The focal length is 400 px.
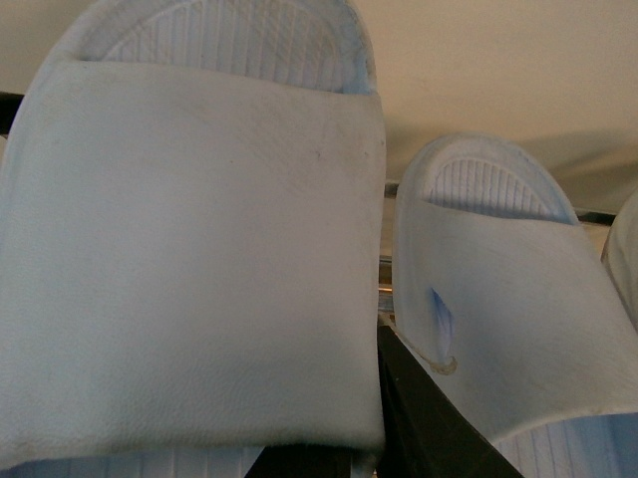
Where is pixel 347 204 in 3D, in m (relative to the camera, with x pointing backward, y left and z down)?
(-0.077, -0.006, -0.008)

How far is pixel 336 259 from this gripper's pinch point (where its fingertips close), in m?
0.035

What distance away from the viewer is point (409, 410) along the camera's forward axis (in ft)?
0.211

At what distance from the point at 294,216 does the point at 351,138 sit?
23 mm

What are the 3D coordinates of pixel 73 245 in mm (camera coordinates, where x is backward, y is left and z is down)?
(-67, 42, 0)

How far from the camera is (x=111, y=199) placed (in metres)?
0.070

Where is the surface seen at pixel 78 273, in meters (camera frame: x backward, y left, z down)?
(-0.065, 0.040, 0.005)

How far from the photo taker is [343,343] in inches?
2.73

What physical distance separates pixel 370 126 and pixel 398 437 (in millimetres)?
60

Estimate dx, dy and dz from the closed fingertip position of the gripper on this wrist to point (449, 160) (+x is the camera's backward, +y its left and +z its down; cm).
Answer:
(-6.8, -4.7, -5.7)

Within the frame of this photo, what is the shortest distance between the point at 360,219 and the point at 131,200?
1.66 inches

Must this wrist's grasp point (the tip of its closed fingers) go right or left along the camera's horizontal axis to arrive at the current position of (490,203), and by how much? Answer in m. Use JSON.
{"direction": "right", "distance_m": 0.066}

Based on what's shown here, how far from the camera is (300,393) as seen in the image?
0.206 feet

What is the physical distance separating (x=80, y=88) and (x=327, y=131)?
0.162ft

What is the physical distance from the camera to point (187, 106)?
0.250 ft

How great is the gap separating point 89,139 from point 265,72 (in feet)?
0.138

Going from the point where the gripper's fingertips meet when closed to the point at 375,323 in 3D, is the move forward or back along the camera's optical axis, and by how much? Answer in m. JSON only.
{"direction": "back", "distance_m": 0.025}

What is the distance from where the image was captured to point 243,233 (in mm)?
69

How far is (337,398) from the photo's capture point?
0.064 metres

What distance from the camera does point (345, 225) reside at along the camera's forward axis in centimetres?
7.6

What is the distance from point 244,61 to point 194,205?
4.4cm

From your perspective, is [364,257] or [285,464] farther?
[364,257]

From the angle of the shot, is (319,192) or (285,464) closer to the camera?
(285,464)

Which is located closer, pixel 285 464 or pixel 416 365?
pixel 285 464

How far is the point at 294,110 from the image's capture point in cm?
8.0
